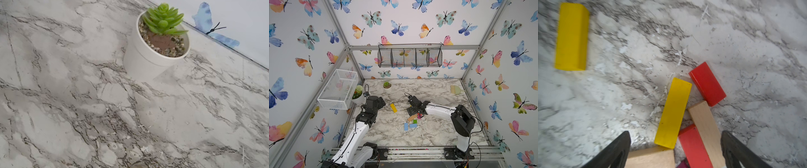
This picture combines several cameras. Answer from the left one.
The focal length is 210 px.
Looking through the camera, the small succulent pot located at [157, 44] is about 34.1 centimeters away.
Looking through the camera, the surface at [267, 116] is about 49.3 centimeters away.
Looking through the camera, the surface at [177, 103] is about 40.9 centimeters away.
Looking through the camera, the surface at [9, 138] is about 26.2 centimeters away.
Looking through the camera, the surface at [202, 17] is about 54.7 centimeters away.
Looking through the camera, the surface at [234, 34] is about 56.2 centimeters away.
